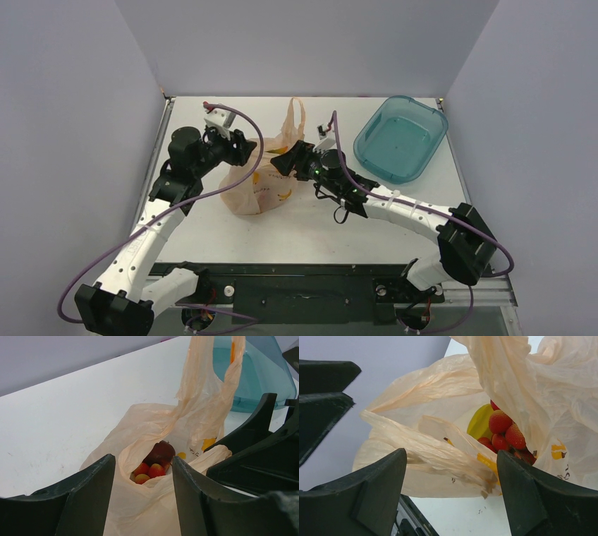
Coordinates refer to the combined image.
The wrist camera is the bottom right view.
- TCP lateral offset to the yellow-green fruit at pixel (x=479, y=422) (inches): right 2.0
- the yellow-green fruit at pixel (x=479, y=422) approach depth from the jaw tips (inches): 6.3
